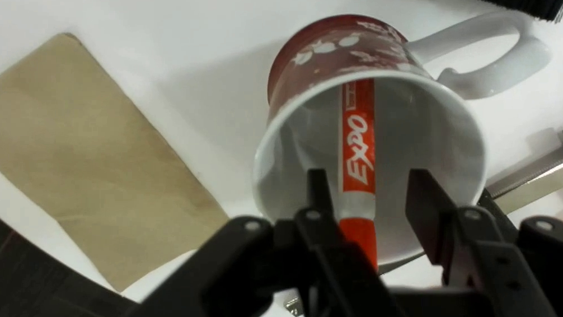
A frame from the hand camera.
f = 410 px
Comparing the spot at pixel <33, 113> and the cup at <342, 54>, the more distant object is the spot at pixel <33, 113>.
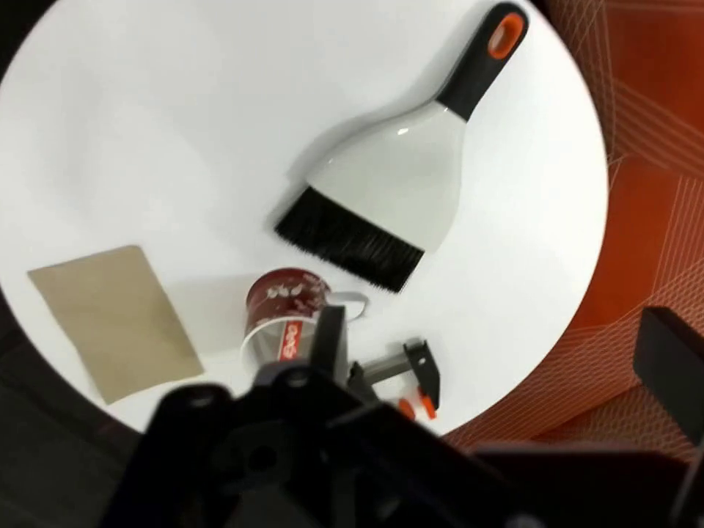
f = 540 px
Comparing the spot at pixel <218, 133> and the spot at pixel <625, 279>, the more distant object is the spot at pixel <625, 279>.
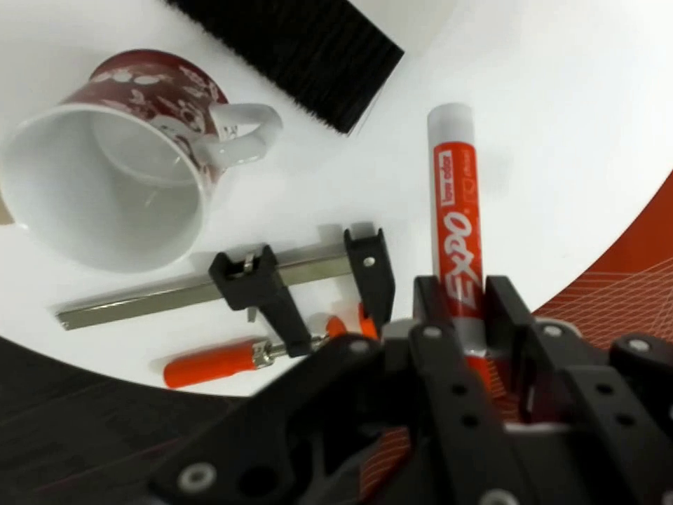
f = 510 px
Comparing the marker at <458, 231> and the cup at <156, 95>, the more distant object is the cup.
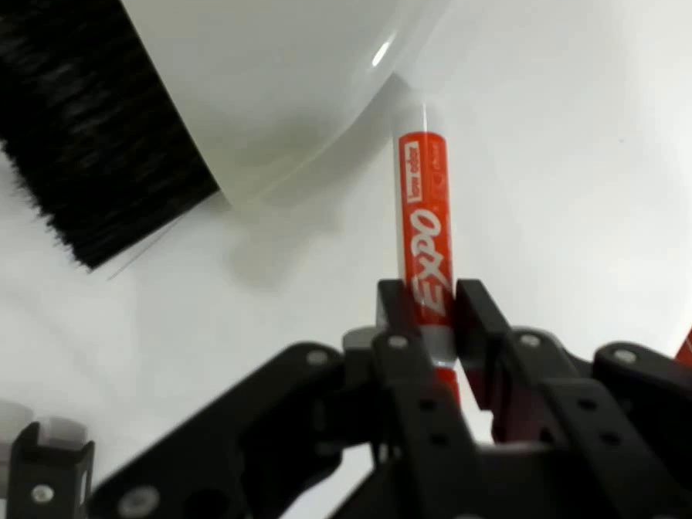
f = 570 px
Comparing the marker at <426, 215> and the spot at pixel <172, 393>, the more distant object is the spot at pixel <172, 393>.
